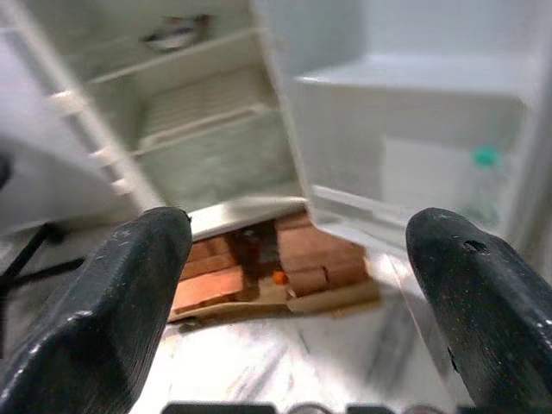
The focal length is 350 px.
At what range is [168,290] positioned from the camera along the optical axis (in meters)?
0.087

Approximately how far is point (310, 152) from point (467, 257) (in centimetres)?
56.2

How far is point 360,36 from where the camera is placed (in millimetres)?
487

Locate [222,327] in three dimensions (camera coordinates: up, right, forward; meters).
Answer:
(-0.330, -0.155, 0.956)

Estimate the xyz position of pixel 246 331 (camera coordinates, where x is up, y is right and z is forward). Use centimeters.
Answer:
(-33.2, -8.7, 93.1)

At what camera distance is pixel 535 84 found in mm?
338

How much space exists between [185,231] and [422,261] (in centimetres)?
6.6

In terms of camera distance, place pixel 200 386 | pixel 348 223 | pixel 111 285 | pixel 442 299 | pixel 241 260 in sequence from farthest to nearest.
1. pixel 241 260
2. pixel 200 386
3. pixel 348 223
4. pixel 442 299
5. pixel 111 285

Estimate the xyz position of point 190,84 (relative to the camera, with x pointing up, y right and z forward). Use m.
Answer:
(0.339, -0.244, 0.958)

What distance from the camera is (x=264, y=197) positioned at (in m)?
0.931

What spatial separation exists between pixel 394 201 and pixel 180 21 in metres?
0.593

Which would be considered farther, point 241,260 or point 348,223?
point 241,260

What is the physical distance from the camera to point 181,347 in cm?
94.3

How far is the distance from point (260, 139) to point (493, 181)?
1.718 feet

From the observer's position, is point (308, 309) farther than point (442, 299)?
Yes

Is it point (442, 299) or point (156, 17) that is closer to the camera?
point (442, 299)

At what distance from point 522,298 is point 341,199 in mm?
631

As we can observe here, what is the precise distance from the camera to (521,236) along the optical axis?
20.43 inches

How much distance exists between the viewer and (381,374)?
0.793 metres

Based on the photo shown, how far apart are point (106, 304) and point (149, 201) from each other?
865 millimetres

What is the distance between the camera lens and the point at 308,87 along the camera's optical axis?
0.527 m

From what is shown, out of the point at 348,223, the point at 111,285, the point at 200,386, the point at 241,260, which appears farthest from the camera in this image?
the point at 241,260

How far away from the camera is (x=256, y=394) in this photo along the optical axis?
81.8 cm
